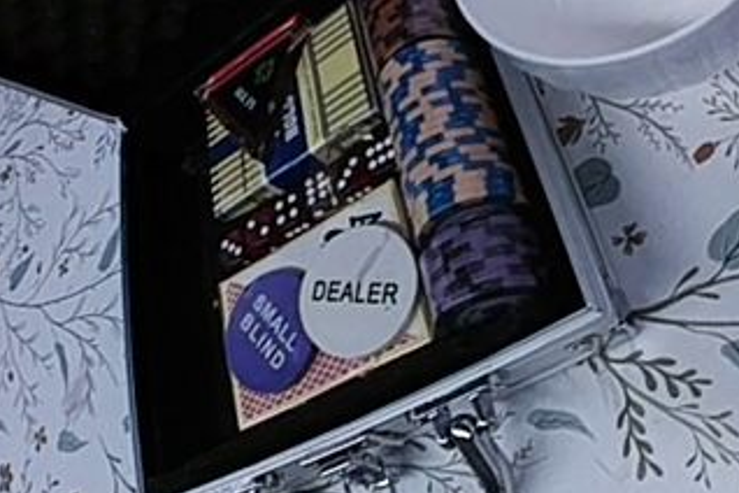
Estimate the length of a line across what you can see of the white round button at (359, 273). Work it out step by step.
True size ≈ 4.6 cm
Edge pixels: (359, 226), (359, 356)
Apparent size = 356 - 226 = 130 px
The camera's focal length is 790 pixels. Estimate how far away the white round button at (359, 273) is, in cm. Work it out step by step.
Depth = focal length × true size / apparent size = 790 × 4.6 / 130 = 28.0 cm
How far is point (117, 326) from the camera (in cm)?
38.4
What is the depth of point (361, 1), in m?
0.305
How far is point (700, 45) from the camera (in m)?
0.202
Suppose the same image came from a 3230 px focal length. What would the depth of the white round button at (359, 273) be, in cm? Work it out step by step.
Depth = focal length × true size / apparent size = 3230 × 4.6 / 130 = 114.3 cm
